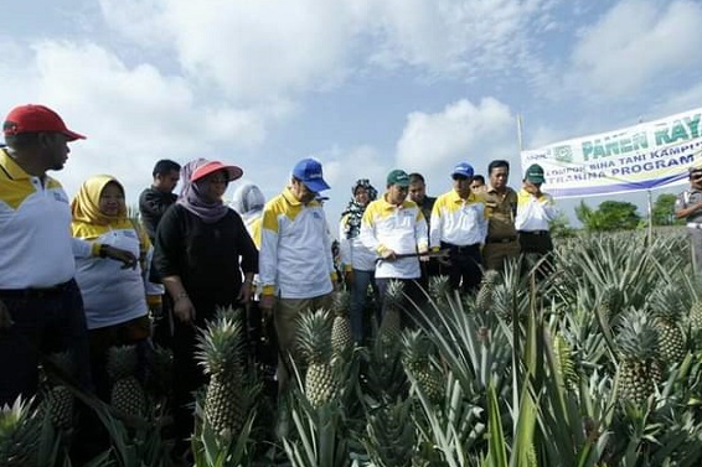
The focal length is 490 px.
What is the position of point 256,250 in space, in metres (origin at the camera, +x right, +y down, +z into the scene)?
(-0.69, 0.13, 3.60)

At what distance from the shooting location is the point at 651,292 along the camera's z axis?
128 inches

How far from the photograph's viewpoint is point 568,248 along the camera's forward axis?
5214 mm

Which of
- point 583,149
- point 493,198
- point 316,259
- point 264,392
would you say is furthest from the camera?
point 583,149

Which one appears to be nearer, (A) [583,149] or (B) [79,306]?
(B) [79,306]

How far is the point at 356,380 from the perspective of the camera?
2730mm

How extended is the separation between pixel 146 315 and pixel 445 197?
3.68 meters

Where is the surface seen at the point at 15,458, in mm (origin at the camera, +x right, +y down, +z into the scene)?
(-959, 645, 1444)

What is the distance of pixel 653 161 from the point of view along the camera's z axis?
28.4ft

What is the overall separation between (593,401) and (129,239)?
115 inches

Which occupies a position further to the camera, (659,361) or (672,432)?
(659,361)

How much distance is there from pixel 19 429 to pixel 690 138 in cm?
970

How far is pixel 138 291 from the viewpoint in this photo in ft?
11.3

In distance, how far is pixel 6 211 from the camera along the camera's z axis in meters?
2.38

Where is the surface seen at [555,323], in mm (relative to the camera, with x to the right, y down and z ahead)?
(1270, 563, 3070)

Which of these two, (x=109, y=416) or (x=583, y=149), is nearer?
(x=109, y=416)

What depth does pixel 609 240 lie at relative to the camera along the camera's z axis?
481 centimetres

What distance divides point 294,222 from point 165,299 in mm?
1166

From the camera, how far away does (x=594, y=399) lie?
2.03m

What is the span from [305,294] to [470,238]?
8.59 ft

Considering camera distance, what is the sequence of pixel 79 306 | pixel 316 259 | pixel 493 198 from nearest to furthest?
pixel 79 306
pixel 316 259
pixel 493 198

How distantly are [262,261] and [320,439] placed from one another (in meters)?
2.05

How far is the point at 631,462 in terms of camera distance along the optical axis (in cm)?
151
